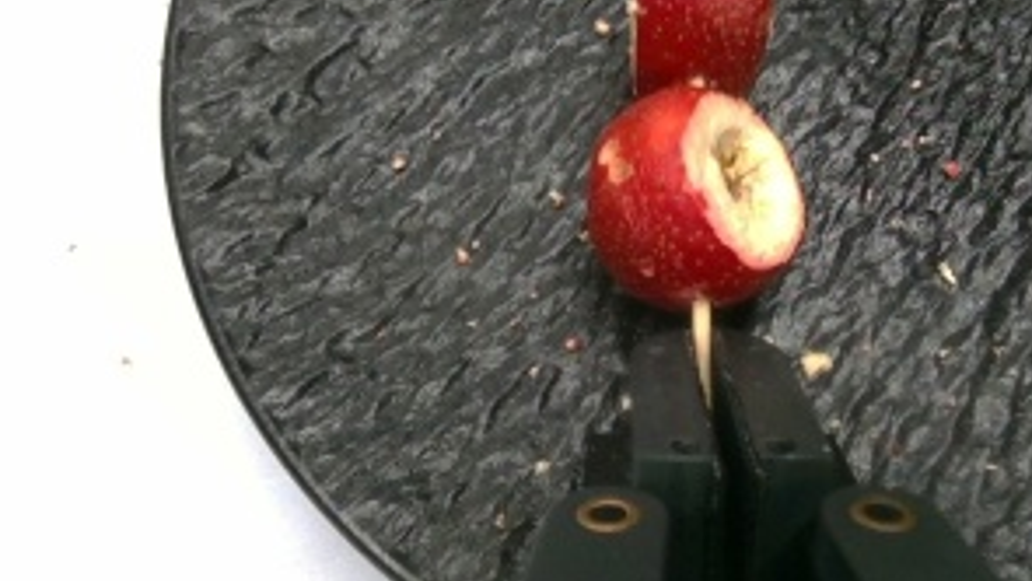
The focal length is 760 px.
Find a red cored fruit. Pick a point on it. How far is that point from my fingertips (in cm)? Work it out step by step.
Where the fingertips would meet: pixel (688, 400), depth ≈ 11.4 cm
Red cored fruit: pixel (697, 197), depth ≈ 8.7 cm
Ahead = object depth - fingertip depth = 8.7 - 11.4 = -2.7 cm
Right of the fingertips ≈ -0.1 cm
Down from the fingertips ≈ -2.5 cm
Distance = sqrt(ahead^2 + right^2 + down^2) = sqrt((-2.7)^2 + (-0.1)^2 + (-2.5)^2) = 3.7 cm
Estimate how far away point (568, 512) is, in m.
0.072
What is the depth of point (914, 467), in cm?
11.3
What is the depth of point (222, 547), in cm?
12.1
